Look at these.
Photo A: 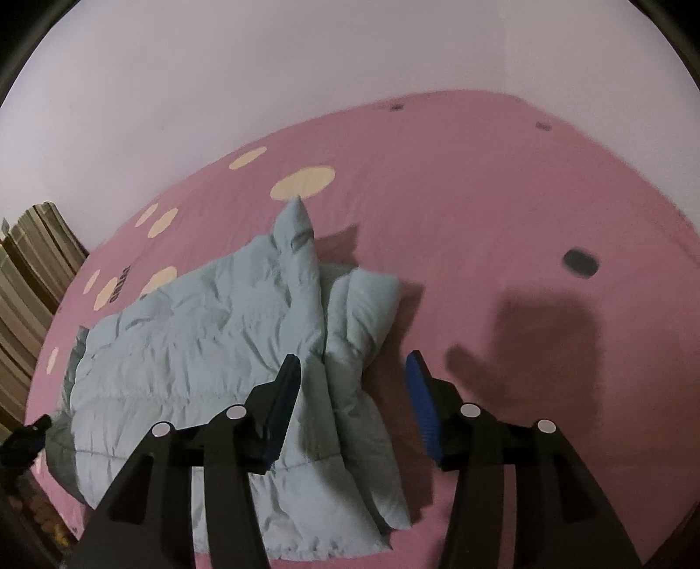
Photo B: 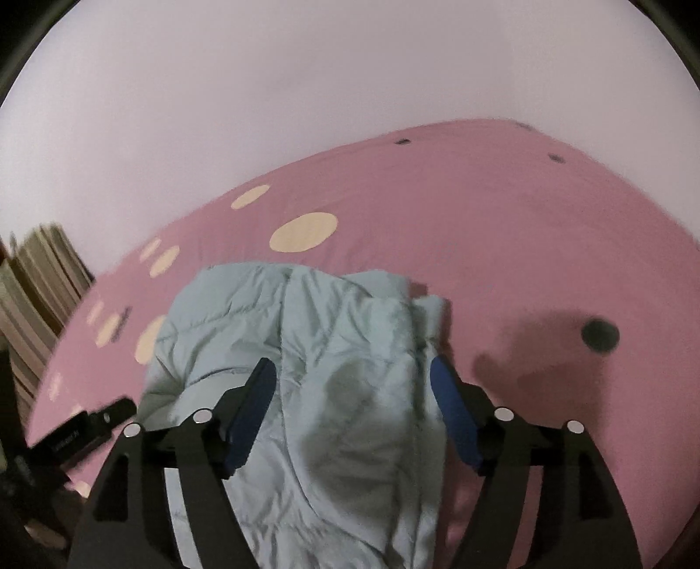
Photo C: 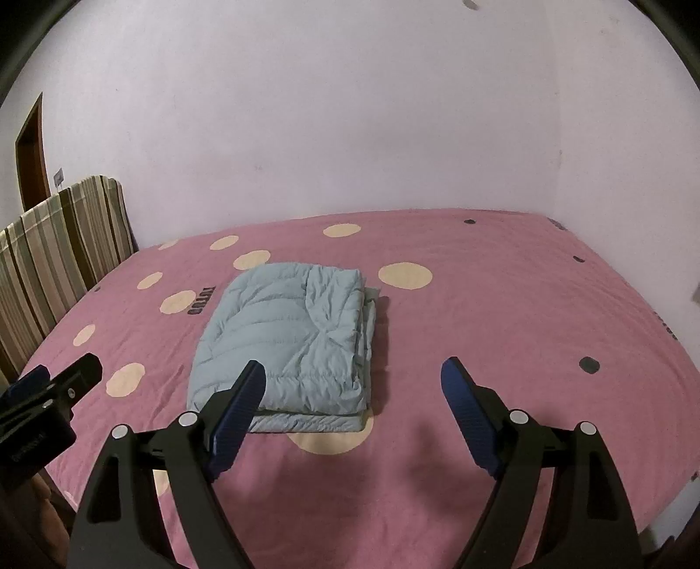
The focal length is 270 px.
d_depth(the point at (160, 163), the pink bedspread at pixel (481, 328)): 41.2 cm
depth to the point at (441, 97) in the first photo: 54.8 cm
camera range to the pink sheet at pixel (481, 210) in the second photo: 30.0 cm
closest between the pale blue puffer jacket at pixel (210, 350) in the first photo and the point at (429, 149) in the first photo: the pale blue puffer jacket at pixel (210, 350) in the first photo
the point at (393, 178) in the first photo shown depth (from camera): 31.9 cm
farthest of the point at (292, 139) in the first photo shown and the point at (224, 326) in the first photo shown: the point at (292, 139) in the first photo shown
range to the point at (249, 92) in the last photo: 67.5 cm
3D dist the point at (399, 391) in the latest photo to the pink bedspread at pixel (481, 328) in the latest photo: 17.7 cm
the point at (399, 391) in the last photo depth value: 31.4 cm
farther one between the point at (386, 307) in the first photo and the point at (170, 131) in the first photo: the point at (170, 131) in the first photo
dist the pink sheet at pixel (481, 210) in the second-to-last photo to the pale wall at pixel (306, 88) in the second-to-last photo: 58.6 cm
